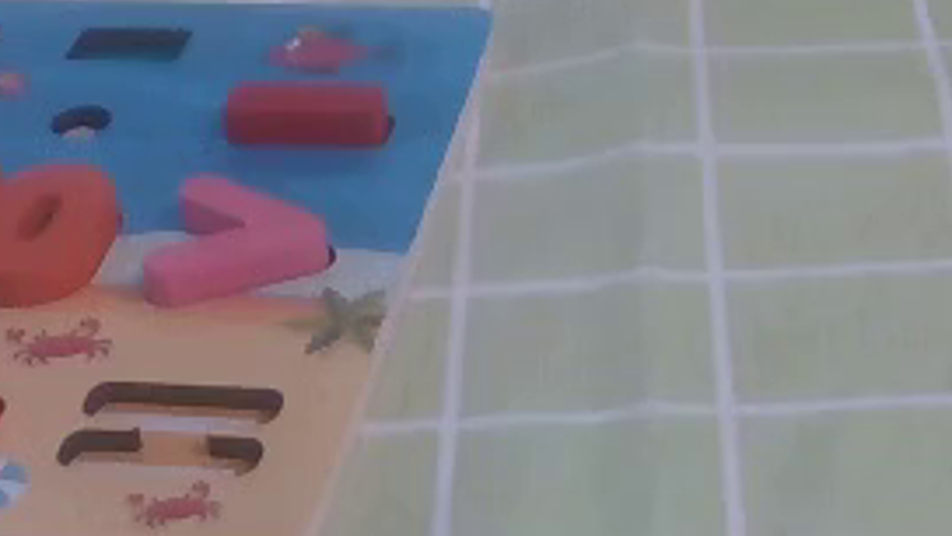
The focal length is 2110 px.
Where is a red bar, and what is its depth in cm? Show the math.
Location: (306, 110)
Edge pixels: (222, 115), (390, 115)
Size in the image = 390 - 222 = 168 px
Actual size ~ 3.4 cm
Depth = focal length * actual size / size in the image = 2110 * 3.4 / 168 = 42.7 cm
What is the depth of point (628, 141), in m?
0.43
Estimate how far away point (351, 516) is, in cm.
34.8
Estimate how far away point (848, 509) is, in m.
0.34
